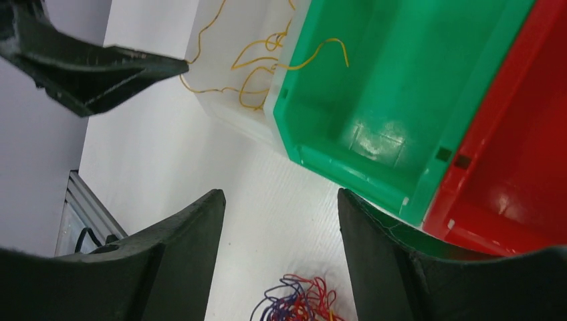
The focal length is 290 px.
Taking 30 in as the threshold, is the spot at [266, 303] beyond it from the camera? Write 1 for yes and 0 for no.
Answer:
0
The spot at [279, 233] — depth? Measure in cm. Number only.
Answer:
31.1
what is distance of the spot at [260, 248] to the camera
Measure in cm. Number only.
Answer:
32.7
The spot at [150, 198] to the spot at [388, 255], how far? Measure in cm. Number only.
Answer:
44.2
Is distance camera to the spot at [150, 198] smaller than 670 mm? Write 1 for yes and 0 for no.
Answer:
1
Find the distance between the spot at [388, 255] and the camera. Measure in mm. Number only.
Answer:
78
